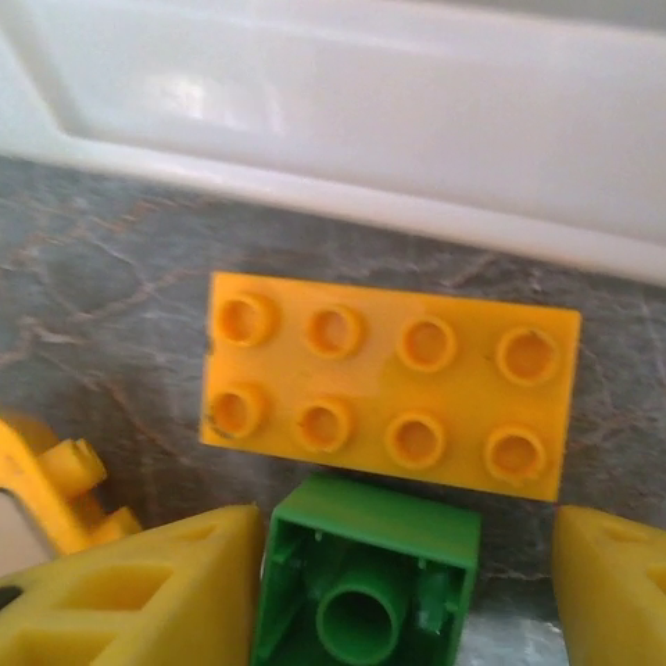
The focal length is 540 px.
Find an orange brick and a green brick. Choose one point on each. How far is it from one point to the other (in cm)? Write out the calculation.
Orange brick: at (390, 380), depth ≈ 9.2 cm
Green brick: at (368, 555), depth ≈ 8.7 cm
Offset across the image ≈ 2.8 cm
Depth offset = 9.2 - 8.7 = 0.5 cm
Total distance = √(offset across the image² + depth offset²) = √(2.8² + 0.5²) = 2.8 cm
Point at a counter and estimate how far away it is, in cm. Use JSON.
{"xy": [83, 236], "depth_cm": 11.1}
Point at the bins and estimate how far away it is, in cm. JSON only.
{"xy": [416, 110], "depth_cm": 5.6}
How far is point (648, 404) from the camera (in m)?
0.094
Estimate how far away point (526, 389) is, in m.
0.088
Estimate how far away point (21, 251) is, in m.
0.114
